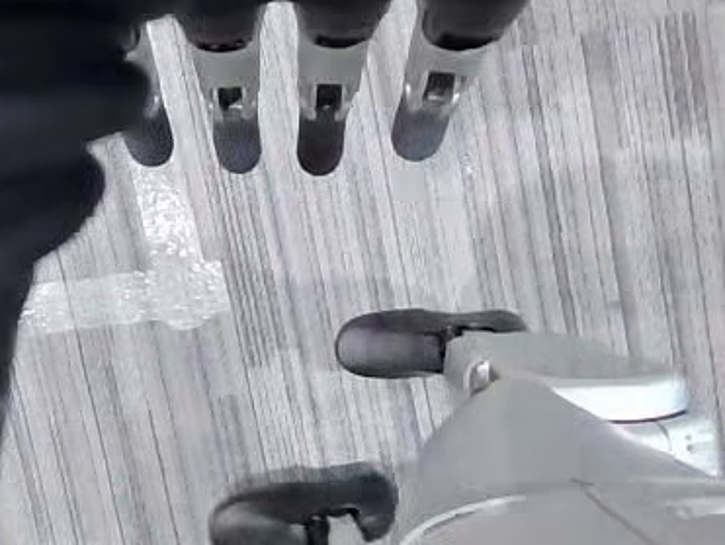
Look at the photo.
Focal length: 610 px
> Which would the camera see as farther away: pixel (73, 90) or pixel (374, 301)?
Pixel (374, 301).
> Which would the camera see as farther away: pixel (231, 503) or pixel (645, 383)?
Pixel (231, 503).
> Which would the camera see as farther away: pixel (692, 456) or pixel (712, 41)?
Pixel (712, 41).
